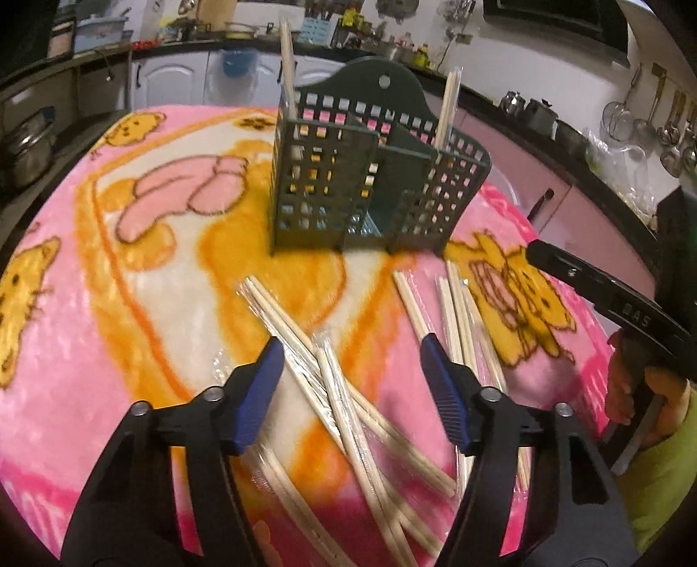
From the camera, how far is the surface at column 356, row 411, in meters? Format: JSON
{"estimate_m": 0.139}
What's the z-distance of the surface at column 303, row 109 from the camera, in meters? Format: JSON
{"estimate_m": 0.193}
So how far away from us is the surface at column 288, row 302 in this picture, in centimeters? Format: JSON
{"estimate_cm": 18.2}
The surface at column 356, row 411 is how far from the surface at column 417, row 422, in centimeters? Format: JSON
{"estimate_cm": 4.2}
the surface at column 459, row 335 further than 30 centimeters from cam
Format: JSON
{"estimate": false}
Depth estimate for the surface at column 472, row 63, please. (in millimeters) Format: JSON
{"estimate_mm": 1064}
